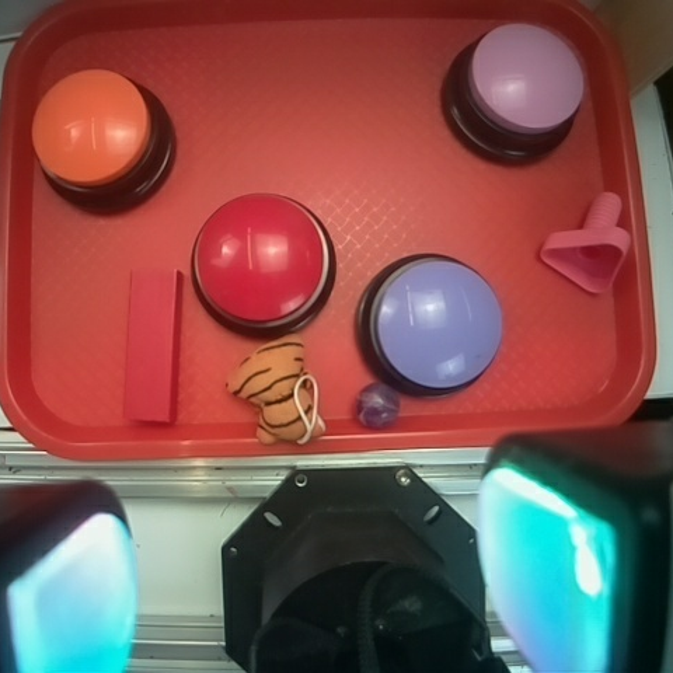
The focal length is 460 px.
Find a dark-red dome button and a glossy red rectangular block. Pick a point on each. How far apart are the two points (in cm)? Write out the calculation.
Dark-red dome button: pixel (262, 262), depth: about 25.3 cm
Glossy red rectangular block: pixel (153, 345), depth: about 27.0 cm
Offset in the image plane: about 8.0 cm
Depth offset = 27.0 - 25.3 = 1.7 cm
Total distance = sqrt(offset in the image plane^2 + depth offset^2) = sqrt(8.0^2 + 1.7^2) = 8.2 cm
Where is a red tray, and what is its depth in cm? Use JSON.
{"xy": [334, 126], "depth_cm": 29.2}
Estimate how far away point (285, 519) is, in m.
0.27
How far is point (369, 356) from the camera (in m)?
0.28
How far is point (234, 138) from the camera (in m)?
0.29
